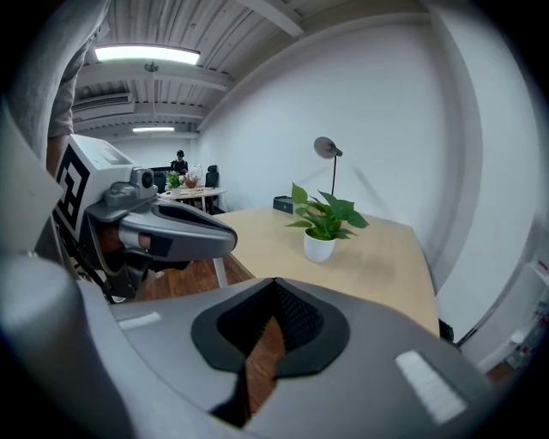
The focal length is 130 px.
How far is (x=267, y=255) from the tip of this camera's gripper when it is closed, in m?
0.288

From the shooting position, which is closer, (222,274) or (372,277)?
(372,277)

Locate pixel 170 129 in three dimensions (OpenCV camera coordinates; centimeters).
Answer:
(-308.7, -254.3, 272.4)

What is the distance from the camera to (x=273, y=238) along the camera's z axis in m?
0.488

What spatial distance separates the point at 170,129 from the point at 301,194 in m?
4.658

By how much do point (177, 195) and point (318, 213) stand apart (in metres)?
1.569

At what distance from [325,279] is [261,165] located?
5.349ft

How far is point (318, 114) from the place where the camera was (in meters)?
0.970

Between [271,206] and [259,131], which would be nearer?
[271,206]

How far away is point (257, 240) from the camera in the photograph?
47.1cm

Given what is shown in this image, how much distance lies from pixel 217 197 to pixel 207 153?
1.408 metres

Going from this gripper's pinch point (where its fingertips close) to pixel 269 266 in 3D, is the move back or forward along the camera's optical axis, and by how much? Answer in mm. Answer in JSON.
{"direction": "forward", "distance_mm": 230}

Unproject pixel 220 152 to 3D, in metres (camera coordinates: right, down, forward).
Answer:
(-1.202, -1.372, 2.499)

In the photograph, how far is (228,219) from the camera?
0.670m

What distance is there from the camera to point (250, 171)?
185.1cm

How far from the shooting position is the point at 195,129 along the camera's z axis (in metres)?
3.800

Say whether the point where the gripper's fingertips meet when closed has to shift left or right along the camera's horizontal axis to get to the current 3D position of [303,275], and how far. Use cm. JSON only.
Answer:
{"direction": "right", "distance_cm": 7.6}

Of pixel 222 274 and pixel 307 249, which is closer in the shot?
pixel 307 249

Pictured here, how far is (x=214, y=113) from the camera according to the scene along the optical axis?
2.479 meters

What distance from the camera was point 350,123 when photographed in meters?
0.809

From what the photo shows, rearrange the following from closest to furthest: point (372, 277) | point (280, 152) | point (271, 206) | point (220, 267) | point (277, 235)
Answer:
point (372, 277) → point (277, 235) → point (220, 267) → point (271, 206) → point (280, 152)

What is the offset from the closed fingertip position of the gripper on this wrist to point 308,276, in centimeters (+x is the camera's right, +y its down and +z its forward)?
(8.9, 10.0, 19.6)

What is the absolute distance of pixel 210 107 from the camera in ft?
8.027

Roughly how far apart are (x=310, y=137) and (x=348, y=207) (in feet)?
3.445

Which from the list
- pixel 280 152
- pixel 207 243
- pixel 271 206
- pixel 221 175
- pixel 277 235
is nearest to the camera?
pixel 207 243

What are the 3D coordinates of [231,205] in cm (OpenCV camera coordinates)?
(-88.4, -20.8, 247.9)

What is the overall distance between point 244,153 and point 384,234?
200.1 centimetres
